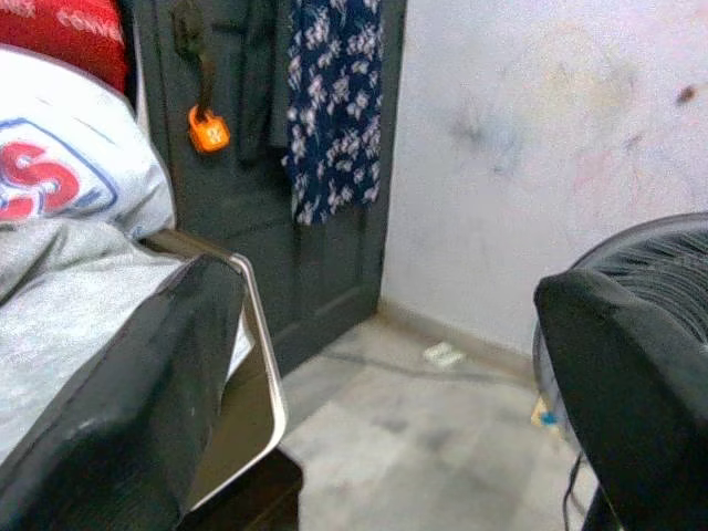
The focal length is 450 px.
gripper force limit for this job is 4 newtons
> What is the true 3D distance from the dark door at (277, 166) to the point at (447, 491)?
Around 83.2 centimetres.
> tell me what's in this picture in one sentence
two black gripper fingers in a room with a dark door that has clothes hanging on it, a pile of fabric on the left, a stained pale wall and a pale floor.
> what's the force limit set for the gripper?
4 newtons
> Please verify whether the lens is less than 60 centimetres from the point at (339, 440). (Y/N)
N.
> In this picture, how far from the camera is the dark door at (277, 166)?
Around 104.9 centimetres.
> The point at (635, 28) closer than the point at (256, 346)? (Y/N)
N.
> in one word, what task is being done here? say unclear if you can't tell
unclear
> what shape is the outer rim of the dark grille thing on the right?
round, curved
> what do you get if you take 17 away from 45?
28
